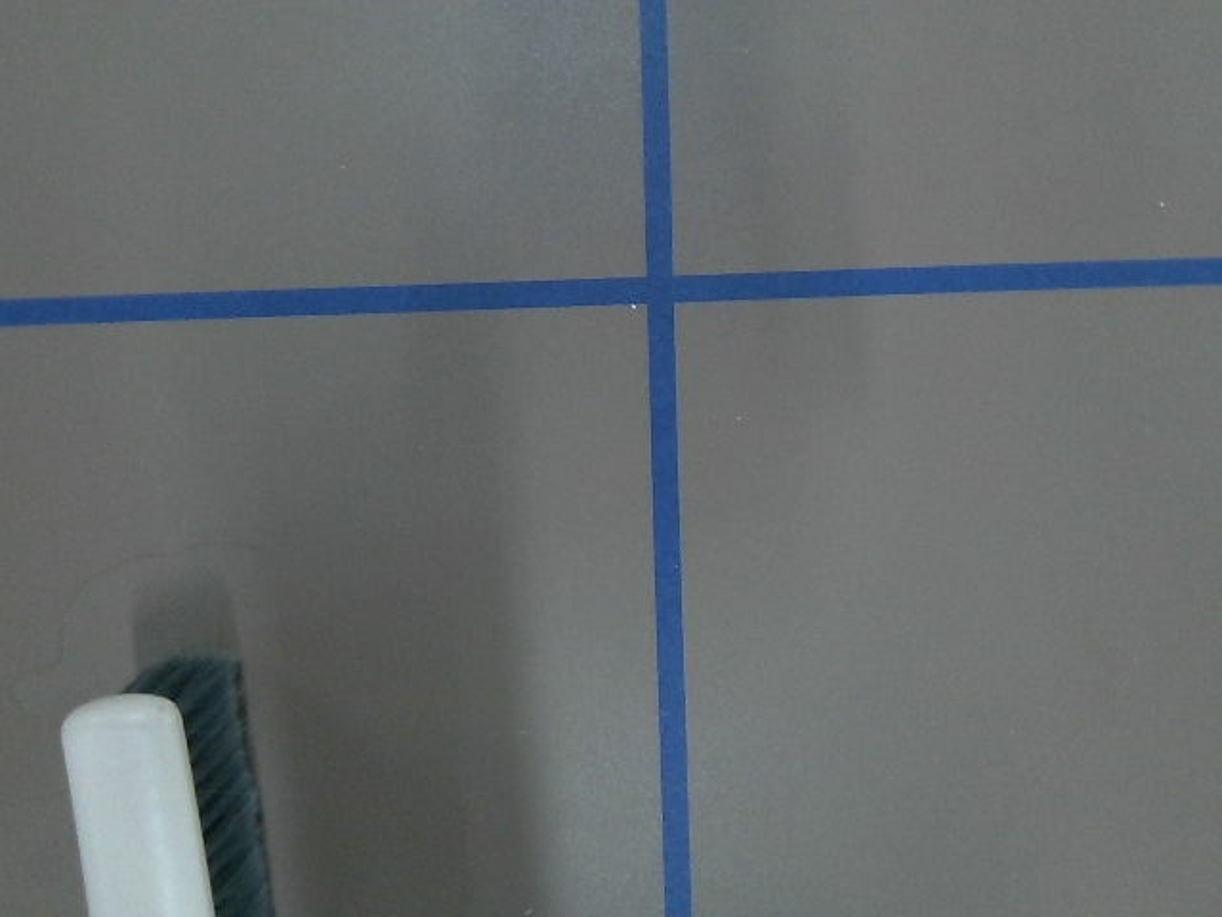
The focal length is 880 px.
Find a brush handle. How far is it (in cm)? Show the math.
Pixel: (125, 744)
Endpoints: (74, 819), (195, 801)
Size in pixels = sqrt((195 - 74)^2 + (819 - 801)^2) = 122 px
True size: about 3.6 cm
Depth = focal length * true size / size in pixels = 880 * 3.6 / 122 = 26.0 cm
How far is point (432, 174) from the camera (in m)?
0.325
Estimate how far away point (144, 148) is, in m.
0.326
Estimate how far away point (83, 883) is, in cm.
33.0
